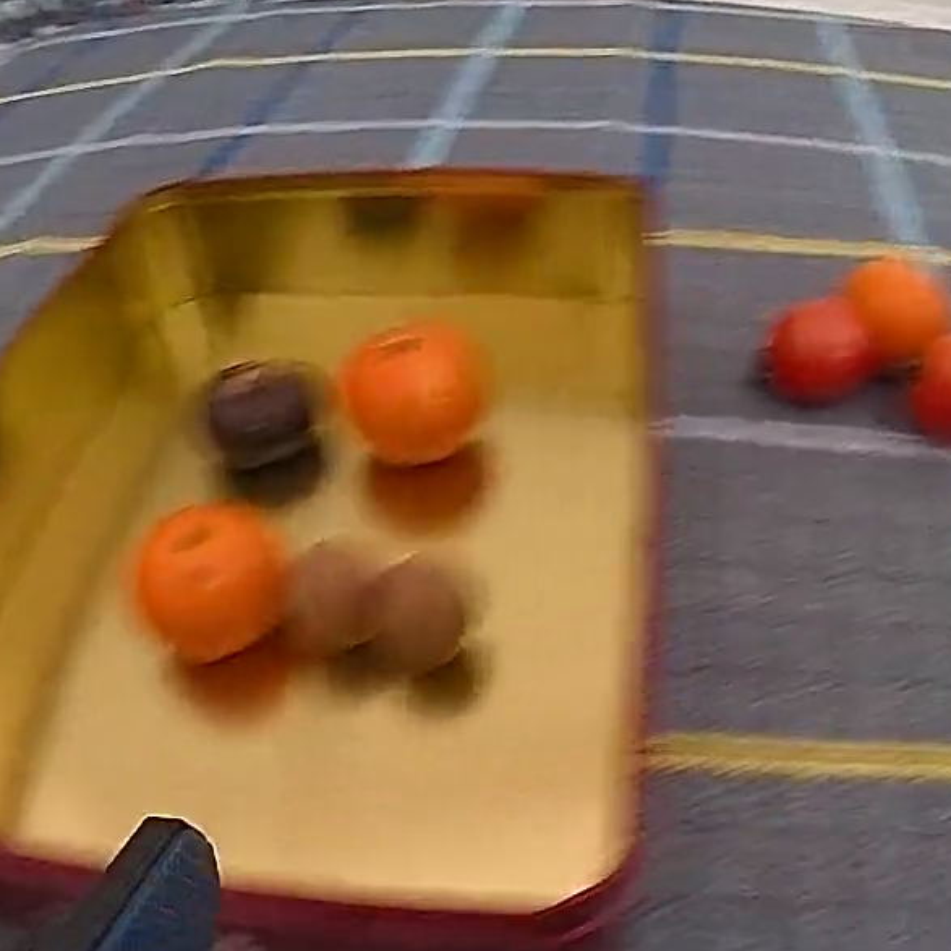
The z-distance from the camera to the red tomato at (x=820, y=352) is 28.4 centimetres.
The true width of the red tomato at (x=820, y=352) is 3.4 centimetres.
